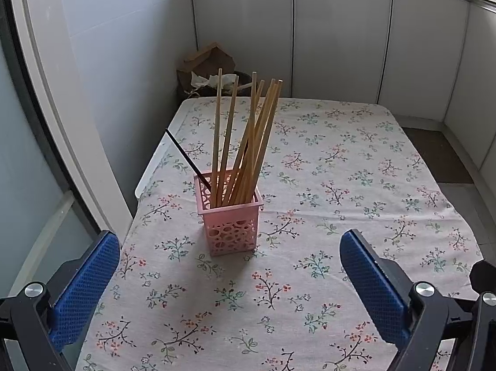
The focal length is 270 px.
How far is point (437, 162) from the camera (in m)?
0.94
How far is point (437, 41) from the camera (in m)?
0.83
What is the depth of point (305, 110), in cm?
67.4
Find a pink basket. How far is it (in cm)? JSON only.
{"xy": [230, 227], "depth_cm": 33.9}
